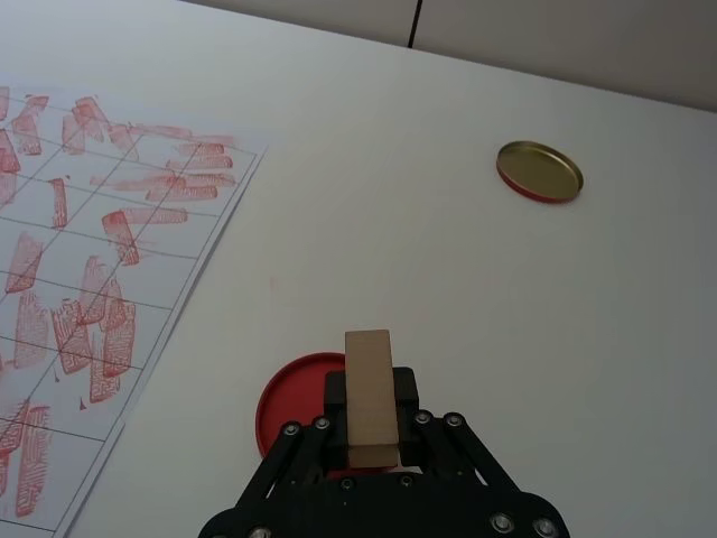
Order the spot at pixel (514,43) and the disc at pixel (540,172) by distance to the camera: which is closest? The disc at pixel (540,172).
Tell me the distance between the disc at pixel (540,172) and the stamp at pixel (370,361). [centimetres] 22.6 cm.
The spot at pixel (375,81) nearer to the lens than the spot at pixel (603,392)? No.
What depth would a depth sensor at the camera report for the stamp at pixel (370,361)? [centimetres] 16.5 cm.
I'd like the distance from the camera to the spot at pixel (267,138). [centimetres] 30.6 cm.
